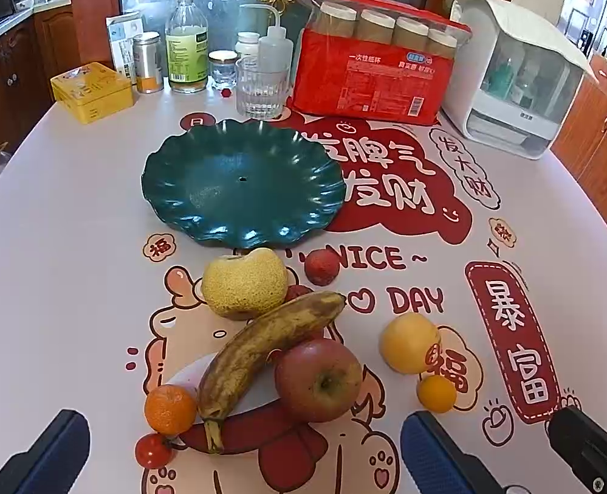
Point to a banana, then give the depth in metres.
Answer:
(265, 350), 0.276 metres

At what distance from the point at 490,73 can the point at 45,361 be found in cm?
79.8

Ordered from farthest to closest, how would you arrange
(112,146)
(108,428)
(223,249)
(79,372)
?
1. (112,146)
2. (223,249)
3. (79,372)
4. (108,428)

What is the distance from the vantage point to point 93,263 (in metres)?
0.347

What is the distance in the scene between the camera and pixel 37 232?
36.3 cm

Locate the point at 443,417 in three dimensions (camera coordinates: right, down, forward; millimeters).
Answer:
(136, 150, 305)

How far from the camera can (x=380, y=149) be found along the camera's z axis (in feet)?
1.906

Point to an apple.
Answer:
[319,380]

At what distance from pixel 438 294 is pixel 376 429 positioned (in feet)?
0.581

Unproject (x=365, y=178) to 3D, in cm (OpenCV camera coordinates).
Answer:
(8.8, -9.7, 51.6)

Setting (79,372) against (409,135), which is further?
(409,135)

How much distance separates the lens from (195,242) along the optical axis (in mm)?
388

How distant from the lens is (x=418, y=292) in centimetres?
39.7

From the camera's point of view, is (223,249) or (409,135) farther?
(409,135)

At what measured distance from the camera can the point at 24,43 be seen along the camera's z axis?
4.397 feet

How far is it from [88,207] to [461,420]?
0.474 metres

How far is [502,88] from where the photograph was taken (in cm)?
60.1

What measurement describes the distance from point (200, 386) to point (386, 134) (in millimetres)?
519

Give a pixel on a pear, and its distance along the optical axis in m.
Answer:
(243, 283), 0.289 m

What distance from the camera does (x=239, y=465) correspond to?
248 mm
